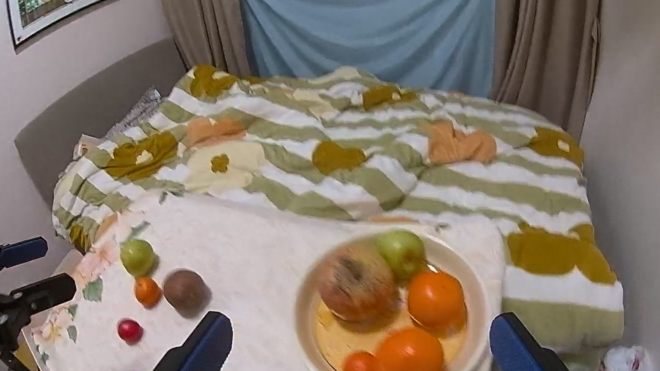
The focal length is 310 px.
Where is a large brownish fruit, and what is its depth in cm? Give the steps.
Pixel: (354, 281)
Endpoints: (339, 249), (372, 316)
Apparent size = sqrt((372 - 339)^2 + (316 - 249)^2) = 75 px
Physical size ≈ 7.2 cm
Distance from the camera = focal length * physical size / apparent size = 310 * 7.2 / 75 = 29.8 cm
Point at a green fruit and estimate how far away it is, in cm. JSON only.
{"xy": [138, 256], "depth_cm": 35.0}
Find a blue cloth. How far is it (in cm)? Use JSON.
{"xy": [415, 24], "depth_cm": 119.0}
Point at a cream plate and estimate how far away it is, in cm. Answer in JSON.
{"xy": [440, 254], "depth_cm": 34.0}
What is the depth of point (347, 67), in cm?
128.1
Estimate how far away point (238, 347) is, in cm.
30.0
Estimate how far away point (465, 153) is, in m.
0.819
